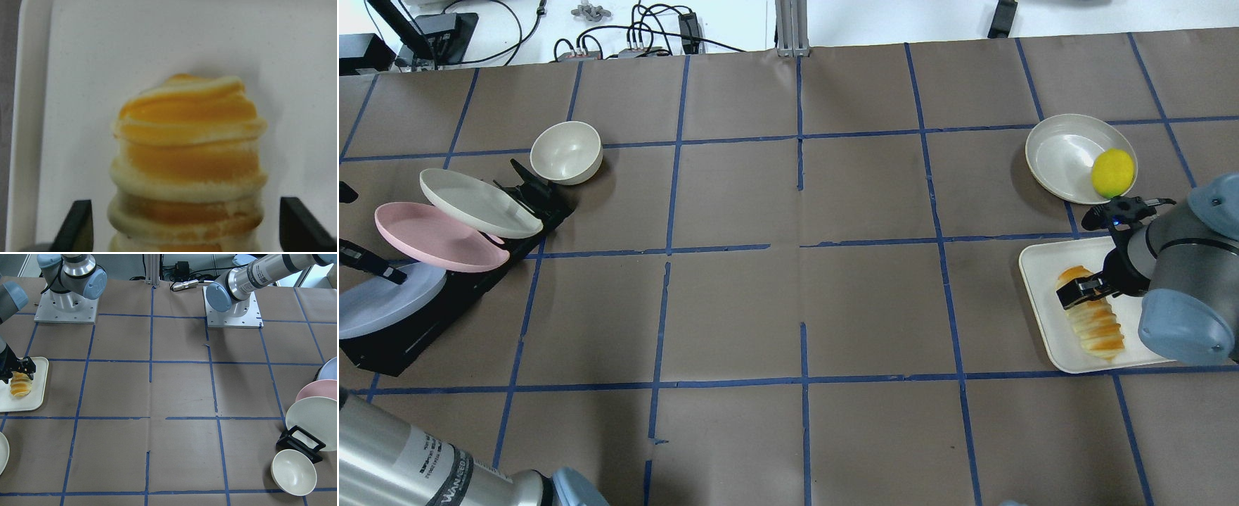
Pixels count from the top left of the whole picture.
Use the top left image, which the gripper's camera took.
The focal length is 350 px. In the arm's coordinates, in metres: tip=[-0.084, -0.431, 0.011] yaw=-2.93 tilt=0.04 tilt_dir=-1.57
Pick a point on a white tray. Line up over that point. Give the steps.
White tray: pixel (142, 15)
Spot straight below the gripper: (185, 212)
Gap right in the image ≈ -0.018 m
Gap up in the image ≈ 0.091 m
Image right, in the arm's axes = (cos(yaw), sin(yaw)) = (cos(-2.93), sin(-2.93)) = (-0.978, -0.210)
Image up, in the arm's axes = (-sin(yaw), cos(yaw)) = (0.210, -0.978)
Move = gap right × image right + gap up × image up = -0.018 × (-0.978, -0.210) + 0.091 × (0.210, -0.978) = (0.037, -0.085) m
Goal = tip + move = (-0.084, -0.431) + (0.037, -0.085) = (-0.047, -0.516) m
Distance to move = √(0.037² + (-0.085)²) = 0.093 m
Lined up to begin with (within 0.02 m)? 0.093 ≥ 0.02, so no
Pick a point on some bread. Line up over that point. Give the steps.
Bread: pixel (187, 158)
Spot straight below the gripper: (185, 212)
Gap right in the image ≈ -0.001 m
Gap up in the image ≈ 0.031 m
Image right, in the arm's axes = (cos(yaw), sin(yaw)) = (cos(-2.93), sin(-2.93)) = (-0.978, -0.210)
Image up, in the arm's axes = (-sin(yaw), cos(yaw)) = (0.210, -0.978)
Move = gap right × image right + gap up × image up = -0.001 × (-0.978, -0.210) + 0.031 × (0.210, -0.978) = (0.007, -0.030) m
Goal = tip + move = (-0.084, -0.431) + (0.007, -0.030) = (-0.077, -0.461) m
Distance to move = √(0.007² + (-0.030)²) = 0.031 m
Lined up to begin with (within 0.02 m)? 0.031 ≥ 0.02, so no
